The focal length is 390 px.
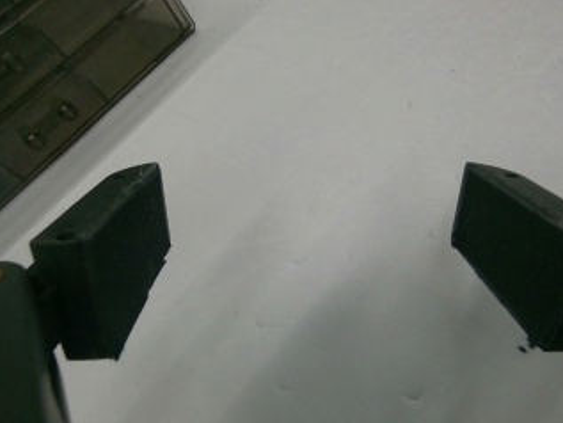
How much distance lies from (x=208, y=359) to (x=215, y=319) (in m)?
0.014

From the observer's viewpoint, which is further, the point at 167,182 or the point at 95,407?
the point at 167,182

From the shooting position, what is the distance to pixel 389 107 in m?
0.158

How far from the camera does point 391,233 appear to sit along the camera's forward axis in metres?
0.126

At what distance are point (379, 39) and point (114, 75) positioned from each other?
16.8 centimetres

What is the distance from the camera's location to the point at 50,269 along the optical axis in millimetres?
70

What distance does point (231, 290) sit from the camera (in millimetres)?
138

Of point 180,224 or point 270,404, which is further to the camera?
point 180,224

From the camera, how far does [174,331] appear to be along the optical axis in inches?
5.43

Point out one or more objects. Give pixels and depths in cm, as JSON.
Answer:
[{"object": "drawer box", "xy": [2, 96], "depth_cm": 21.7}]

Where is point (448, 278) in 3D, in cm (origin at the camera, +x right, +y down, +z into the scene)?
(4.9, 1.9, 11.0)

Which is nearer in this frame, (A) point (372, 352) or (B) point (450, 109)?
(A) point (372, 352)

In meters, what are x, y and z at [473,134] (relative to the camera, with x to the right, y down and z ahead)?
(0.068, -0.027, 0.135)

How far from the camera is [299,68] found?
19.9cm

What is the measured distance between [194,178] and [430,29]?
0.129 meters

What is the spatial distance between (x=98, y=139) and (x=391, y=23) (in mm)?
182

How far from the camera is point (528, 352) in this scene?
9.3cm

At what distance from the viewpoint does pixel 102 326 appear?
73mm
